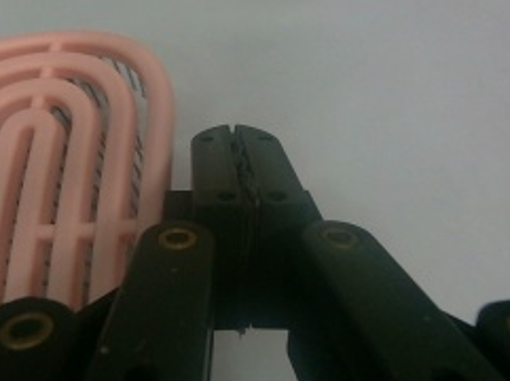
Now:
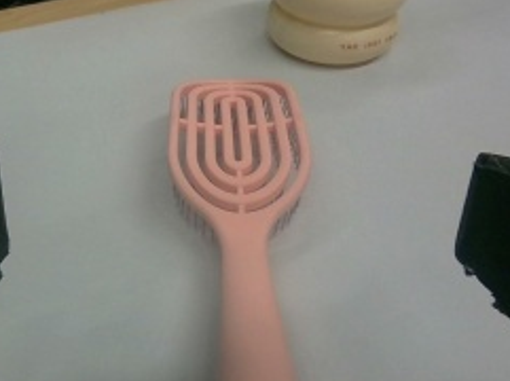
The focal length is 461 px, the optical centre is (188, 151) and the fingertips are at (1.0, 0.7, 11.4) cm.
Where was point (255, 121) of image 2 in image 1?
[55, 213]
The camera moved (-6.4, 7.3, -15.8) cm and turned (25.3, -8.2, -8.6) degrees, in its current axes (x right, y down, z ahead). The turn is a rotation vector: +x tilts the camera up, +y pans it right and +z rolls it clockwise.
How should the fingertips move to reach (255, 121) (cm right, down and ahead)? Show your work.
Match in image 1: (55, 213)
Lens distortion: small
Without the rotation = (55, 213) rotated by (-25.3, 8.2, 8.6) degrees = (84, 422)
Shift in y = 422 - 121 = 301 px
Pixels from centre = 422 - 151 = 271 px
Depth = (focal length · move down - pixels from centre · move ahead) / shift = (461 · 7.3 - 271 · (-15.8)) / 301 = (3365.3 - (-4281.8)) / 301 = 7647.1 / 301 = 25.4 cm
Right of the camera = (x - centre x) · depth / focal length = (255 - 188) · 25.4 / 461 = 3.7 cm
Down from the camera = (y - centre y) · depth / focal length = (121 - 151) · 25.4 / 461 = -1.7 cm
Offset = (right, down, depth) - fingertips = (3.7, -1.7, 25.4) - (1.0, 0.7, 11.4) = (2.7, -2.4, 14.0) cm
Would closing now pinch that exact spot? no
